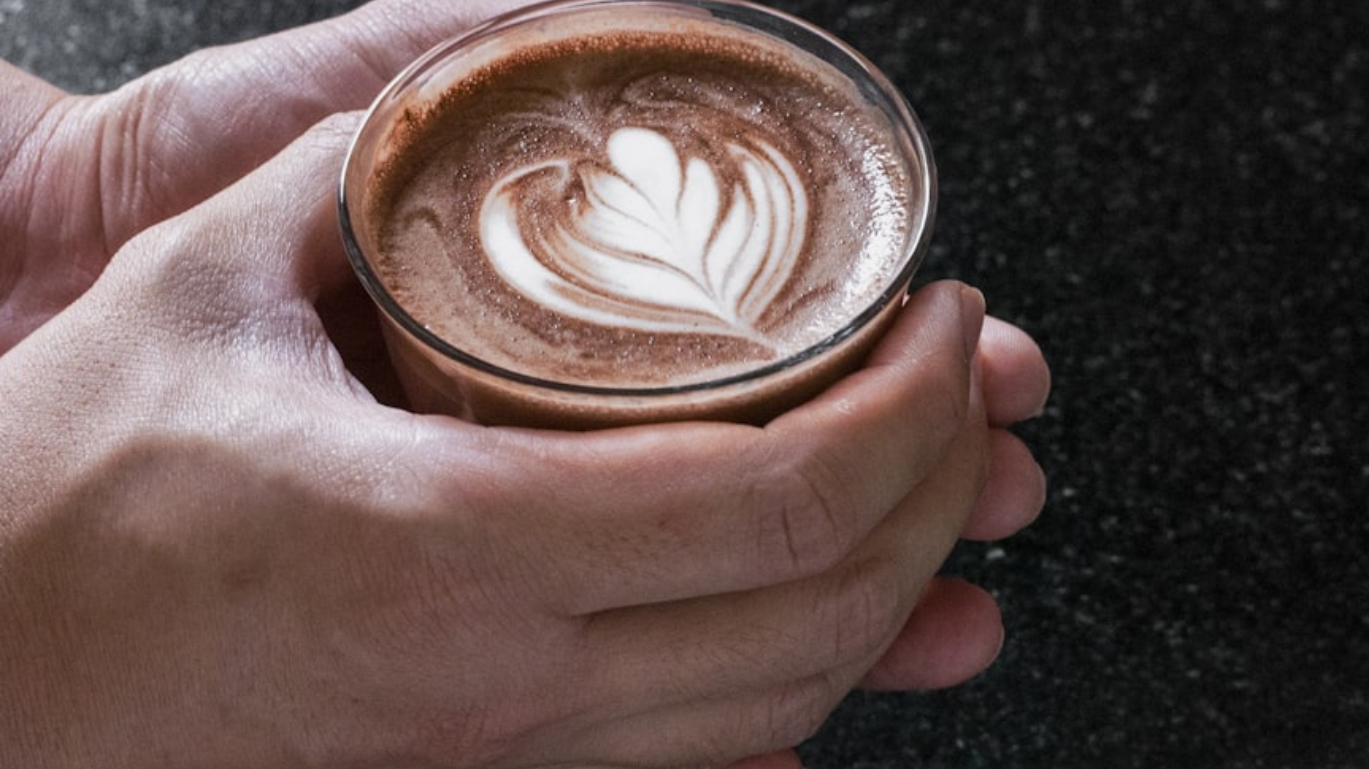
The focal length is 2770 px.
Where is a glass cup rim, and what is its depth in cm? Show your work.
Pixel: (722, 13)
Opposite edges: (337, 203), (931, 156)
Size in the image = sqrt((931 - 337)^2 + (203 - 156)^2) = 596 px
Real size: about 9.1 cm
Depth = focal length * real size / size in the image = 2770 * 9.1 / 596 = 42.3 cm
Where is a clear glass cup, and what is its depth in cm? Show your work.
Pixel: (624, 405)
Opposite edges: (352, 262), (933, 191)
Size in the image = sqrt((933 - 352)^2 + (262 - 191)^2) = 585 px
Real size: about 8.3 cm
Depth = focal length * real size / size in the image = 2770 * 8.3 / 585 = 39.3 cm
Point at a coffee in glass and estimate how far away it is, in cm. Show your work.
Pixel: (635, 214)
Opposite edges: (345, 238), (930, 186)
Size in the image = sqrt((930 - 345)^2 + (238 - 186)^2) = 587 px
Real size: about 8.8 cm
Depth = focal length * real size / size in the image = 2770 * 8.8 / 587 = 41.5 cm
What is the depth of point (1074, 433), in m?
0.482
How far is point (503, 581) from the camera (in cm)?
37.3
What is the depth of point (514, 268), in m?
0.407
